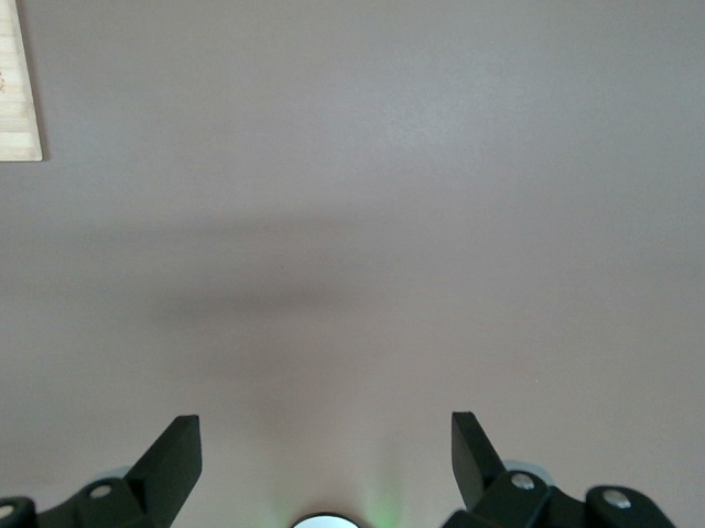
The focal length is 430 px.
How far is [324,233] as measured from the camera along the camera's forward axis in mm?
595

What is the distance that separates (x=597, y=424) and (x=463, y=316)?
287 mm

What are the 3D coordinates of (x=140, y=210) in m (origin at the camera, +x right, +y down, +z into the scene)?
(-0.298, -0.077, 0.588)

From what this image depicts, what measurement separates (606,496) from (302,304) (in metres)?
0.540

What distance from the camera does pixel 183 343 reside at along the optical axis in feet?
2.082

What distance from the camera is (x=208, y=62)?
1.780ft

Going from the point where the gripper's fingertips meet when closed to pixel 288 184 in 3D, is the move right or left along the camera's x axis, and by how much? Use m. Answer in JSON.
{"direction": "left", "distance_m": 0.080}

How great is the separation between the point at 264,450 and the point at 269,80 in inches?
21.70

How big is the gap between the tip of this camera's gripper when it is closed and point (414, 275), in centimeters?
45.7

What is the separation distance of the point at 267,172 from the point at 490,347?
40.9 centimetres

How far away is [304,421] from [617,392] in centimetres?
48.5

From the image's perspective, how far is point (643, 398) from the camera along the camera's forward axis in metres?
0.653

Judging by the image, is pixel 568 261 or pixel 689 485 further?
pixel 689 485

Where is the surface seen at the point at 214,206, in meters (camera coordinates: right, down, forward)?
(-0.194, -0.082, 0.586)

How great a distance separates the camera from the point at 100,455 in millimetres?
682

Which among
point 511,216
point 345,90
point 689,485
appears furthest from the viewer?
point 689,485

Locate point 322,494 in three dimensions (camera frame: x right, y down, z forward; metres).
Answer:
(-0.055, 0.377, 0.698)

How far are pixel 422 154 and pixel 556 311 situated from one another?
0.302 metres

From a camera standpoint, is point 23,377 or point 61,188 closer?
point 61,188

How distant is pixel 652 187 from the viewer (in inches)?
22.71

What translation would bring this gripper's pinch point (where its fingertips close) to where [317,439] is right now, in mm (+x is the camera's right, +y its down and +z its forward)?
(-49, 216, 509)

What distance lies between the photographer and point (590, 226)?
0.590 meters

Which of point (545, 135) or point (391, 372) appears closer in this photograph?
point (545, 135)

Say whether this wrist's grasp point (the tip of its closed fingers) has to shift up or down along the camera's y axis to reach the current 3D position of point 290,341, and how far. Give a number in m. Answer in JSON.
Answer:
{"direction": "down", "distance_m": 0.053}

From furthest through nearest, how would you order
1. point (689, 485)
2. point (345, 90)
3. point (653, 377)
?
point (689, 485) > point (653, 377) > point (345, 90)

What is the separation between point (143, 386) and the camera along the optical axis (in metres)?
0.652

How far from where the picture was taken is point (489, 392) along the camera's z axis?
2.137ft
